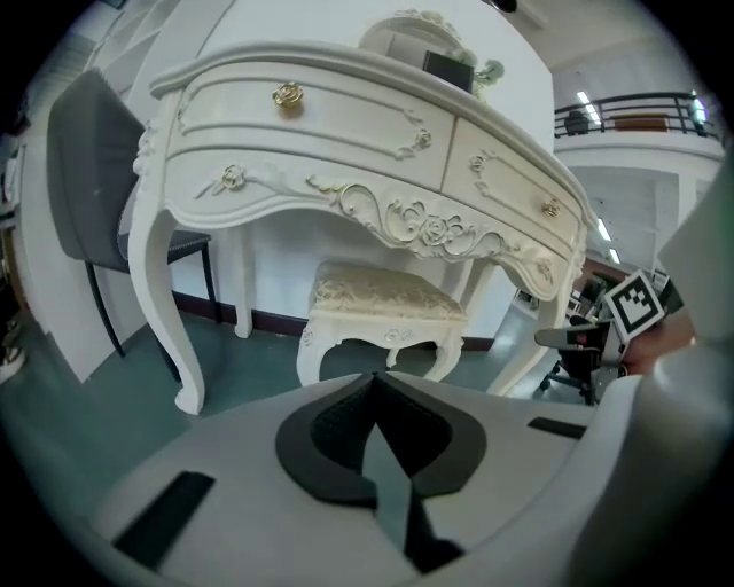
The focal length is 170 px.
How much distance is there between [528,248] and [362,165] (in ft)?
0.962

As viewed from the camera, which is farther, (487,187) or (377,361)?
(377,361)

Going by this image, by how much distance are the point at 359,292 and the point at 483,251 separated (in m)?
0.214

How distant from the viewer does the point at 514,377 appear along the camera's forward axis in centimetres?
39.9

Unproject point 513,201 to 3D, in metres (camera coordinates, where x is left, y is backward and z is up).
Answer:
(-0.224, -0.206, 0.140)

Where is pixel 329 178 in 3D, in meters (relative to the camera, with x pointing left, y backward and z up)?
(0.044, -0.173, 0.128)

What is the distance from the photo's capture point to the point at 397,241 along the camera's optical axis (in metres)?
0.216

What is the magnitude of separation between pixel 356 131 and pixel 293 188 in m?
0.099

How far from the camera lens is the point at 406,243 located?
0.718 ft

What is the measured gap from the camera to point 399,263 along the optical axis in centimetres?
67.4

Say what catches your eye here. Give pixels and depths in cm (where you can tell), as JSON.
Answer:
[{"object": "ornate white dressing table", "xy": [343, 138], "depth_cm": 15.8}, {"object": "white carved stool", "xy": [384, 302], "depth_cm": 31.2}, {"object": "grey chair", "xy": [86, 172]}]

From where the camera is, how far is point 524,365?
37.9 cm

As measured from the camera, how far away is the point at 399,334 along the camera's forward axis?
336 mm

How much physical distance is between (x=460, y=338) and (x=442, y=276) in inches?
15.58

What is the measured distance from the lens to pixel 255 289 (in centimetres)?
62.9

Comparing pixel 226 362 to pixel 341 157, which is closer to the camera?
pixel 341 157

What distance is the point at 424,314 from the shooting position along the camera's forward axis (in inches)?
13.13
